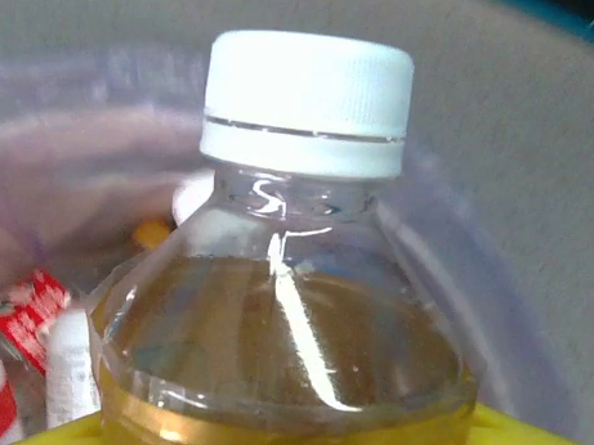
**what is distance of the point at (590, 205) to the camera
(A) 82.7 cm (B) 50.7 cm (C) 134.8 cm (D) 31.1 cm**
(B) 50.7 cm

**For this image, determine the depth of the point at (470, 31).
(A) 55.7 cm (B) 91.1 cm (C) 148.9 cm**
(A) 55.7 cm

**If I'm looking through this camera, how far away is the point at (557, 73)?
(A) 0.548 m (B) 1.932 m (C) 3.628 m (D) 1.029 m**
(A) 0.548 m

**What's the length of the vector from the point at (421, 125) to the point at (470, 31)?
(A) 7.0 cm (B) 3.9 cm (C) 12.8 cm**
(C) 12.8 cm

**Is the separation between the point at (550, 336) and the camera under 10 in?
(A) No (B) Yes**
(A) No

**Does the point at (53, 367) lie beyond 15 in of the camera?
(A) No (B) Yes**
(A) No

